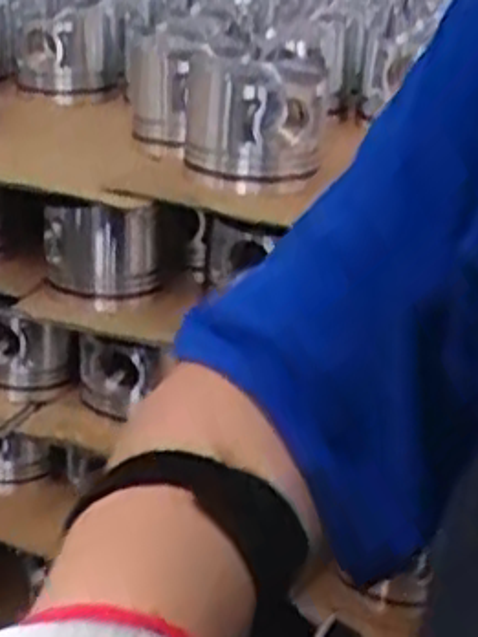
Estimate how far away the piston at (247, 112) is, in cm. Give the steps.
Endpoints: (186, 121), (326, 121)
True span ≈ 11.7 cm
Span in the image = 326 - 186 = 140 px
Focal length ≈ 1020 px
Distance from the camera = focal length × true span / span in the image = 1020 × 11.7 / 140 = 85.2 cm
